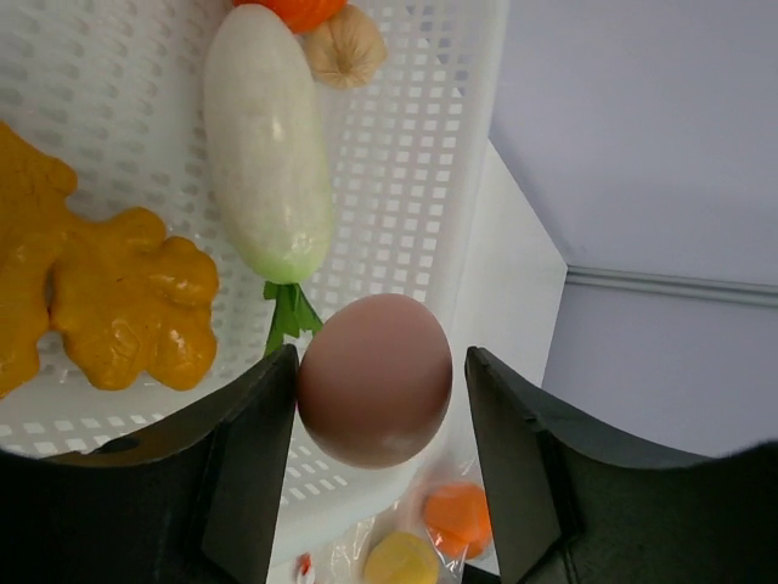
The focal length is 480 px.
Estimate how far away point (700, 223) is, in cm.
59.8
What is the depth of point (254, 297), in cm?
28.7
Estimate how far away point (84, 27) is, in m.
0.196
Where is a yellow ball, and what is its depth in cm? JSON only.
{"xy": [404, 559], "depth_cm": 41.7}
